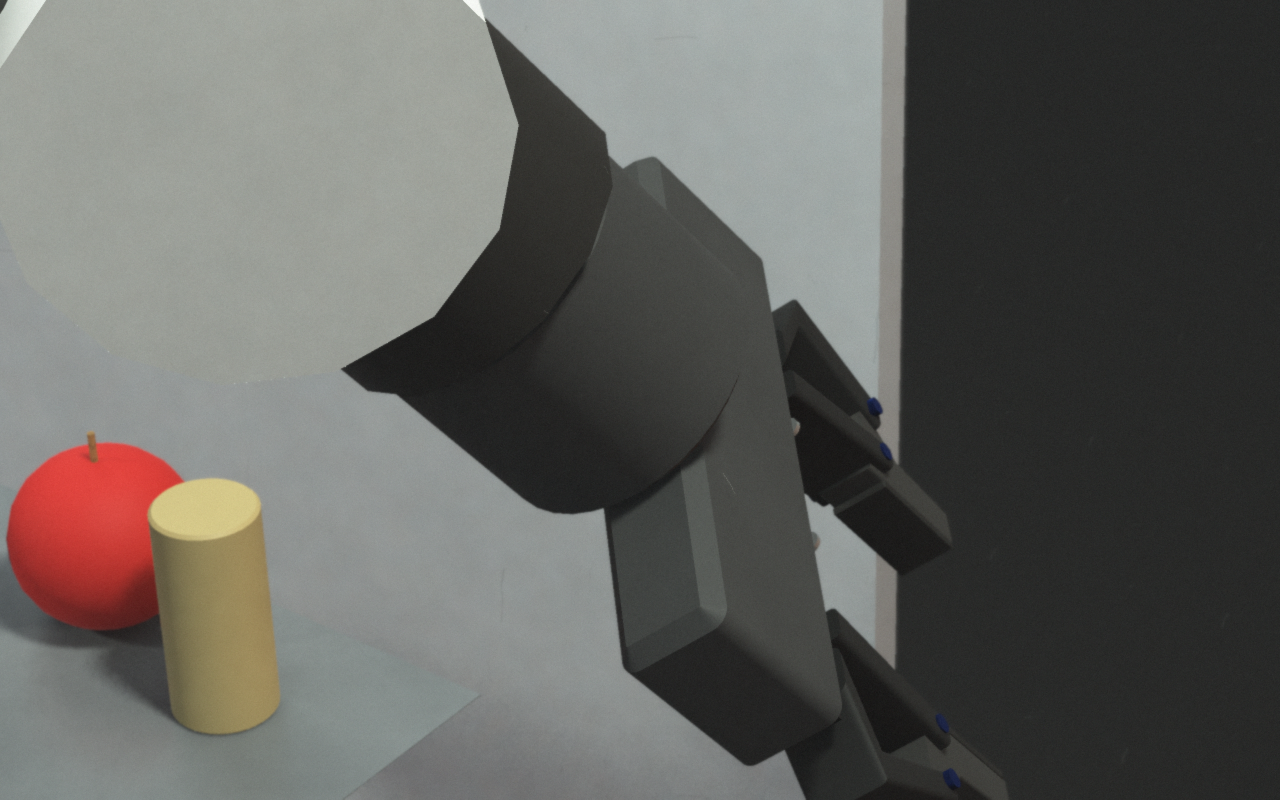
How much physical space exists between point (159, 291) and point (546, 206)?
0.08 m

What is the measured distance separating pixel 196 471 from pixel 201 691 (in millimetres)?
587

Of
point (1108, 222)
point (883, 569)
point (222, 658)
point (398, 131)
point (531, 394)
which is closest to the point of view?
point (398, 131)

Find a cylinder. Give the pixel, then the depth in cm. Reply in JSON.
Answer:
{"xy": [214, 605], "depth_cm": 96.9}

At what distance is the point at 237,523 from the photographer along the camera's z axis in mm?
963

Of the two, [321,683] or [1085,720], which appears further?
[1085,720]

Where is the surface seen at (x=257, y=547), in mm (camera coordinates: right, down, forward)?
(-114, 44, 971)

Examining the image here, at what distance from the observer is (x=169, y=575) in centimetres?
96.8

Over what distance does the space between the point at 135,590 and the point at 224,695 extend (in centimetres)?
5.4

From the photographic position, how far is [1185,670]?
247.1 centimetres

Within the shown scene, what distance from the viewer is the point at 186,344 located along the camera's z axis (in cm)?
57.9

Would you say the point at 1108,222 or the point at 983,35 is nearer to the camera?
the point at 1108,222

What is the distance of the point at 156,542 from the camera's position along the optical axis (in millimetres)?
966

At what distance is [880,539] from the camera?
0.77 meters

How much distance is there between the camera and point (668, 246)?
0.65m

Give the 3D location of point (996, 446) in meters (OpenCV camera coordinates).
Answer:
(0.301, 0.039, 2.754)

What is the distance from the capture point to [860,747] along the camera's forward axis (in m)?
0.67

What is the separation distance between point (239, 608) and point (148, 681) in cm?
6.3
